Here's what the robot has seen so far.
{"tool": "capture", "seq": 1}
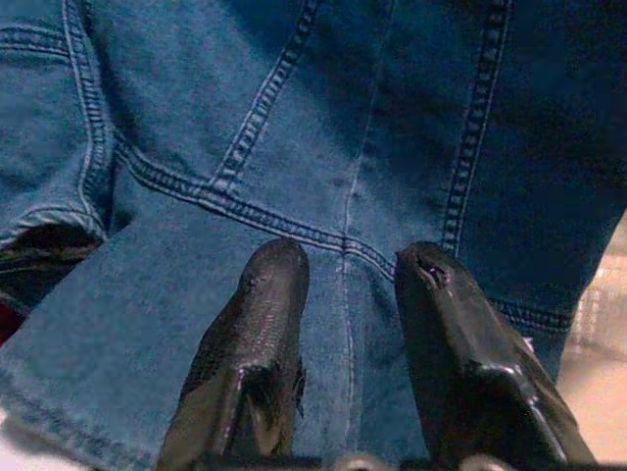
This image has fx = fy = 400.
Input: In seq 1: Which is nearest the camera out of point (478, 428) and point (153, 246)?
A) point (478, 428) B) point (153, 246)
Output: A) point (478, 428)
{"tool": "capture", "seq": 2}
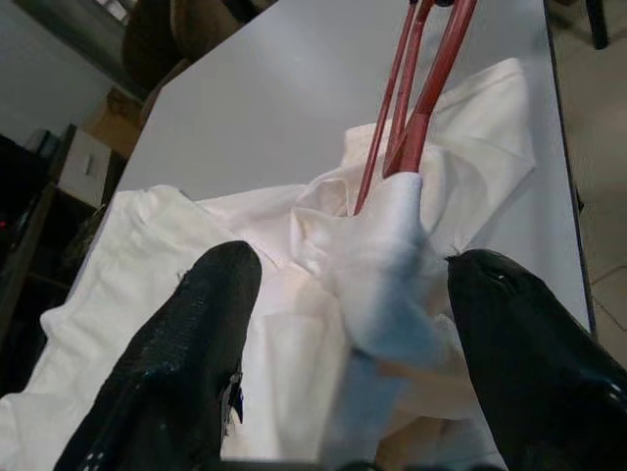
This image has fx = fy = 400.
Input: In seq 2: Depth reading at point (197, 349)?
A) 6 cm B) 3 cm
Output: A) 6 cm
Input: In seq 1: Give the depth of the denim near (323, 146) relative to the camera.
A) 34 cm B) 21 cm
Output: B) 21 cm
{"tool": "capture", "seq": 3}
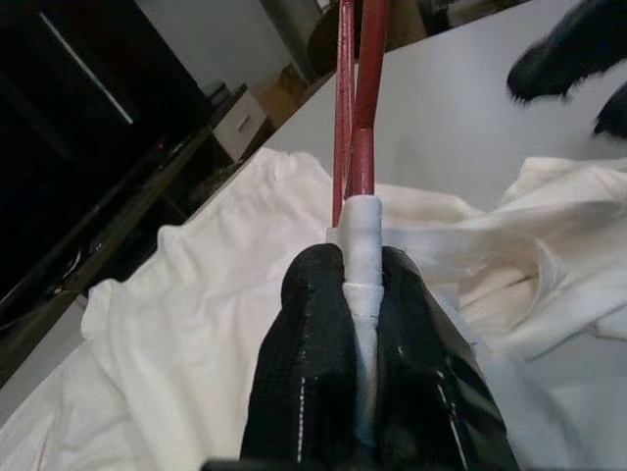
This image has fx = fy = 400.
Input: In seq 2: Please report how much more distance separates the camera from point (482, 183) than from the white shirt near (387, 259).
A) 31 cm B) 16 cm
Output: B) 16 cm
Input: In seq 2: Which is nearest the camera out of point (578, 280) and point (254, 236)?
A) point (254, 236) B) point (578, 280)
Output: B) point (578, 280)
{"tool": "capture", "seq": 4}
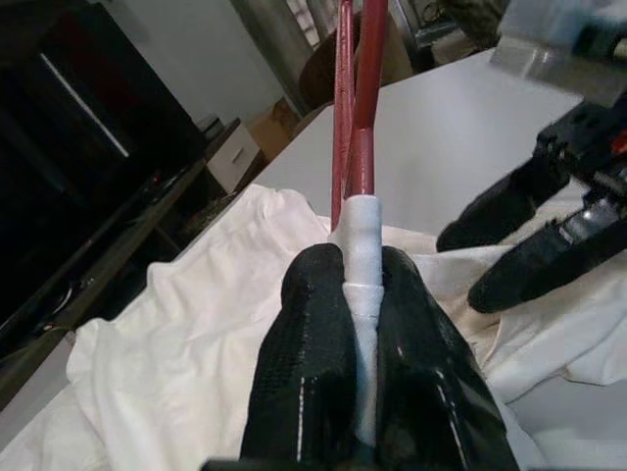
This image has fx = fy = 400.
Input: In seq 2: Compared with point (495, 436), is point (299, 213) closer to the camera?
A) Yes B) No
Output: B) No
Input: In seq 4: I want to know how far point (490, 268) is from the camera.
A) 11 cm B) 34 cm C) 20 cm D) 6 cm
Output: C) 20 cm
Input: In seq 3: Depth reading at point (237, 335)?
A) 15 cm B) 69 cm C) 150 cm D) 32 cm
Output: D) 32 cm
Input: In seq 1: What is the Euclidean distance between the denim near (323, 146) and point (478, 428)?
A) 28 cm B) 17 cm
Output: B) 17 cm
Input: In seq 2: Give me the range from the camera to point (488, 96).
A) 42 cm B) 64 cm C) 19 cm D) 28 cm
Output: D) 28 cm
